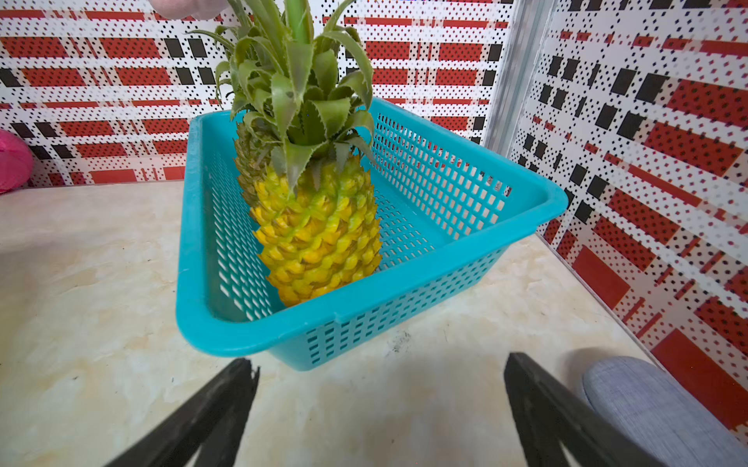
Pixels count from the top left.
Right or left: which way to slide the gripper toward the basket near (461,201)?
Looks like right.
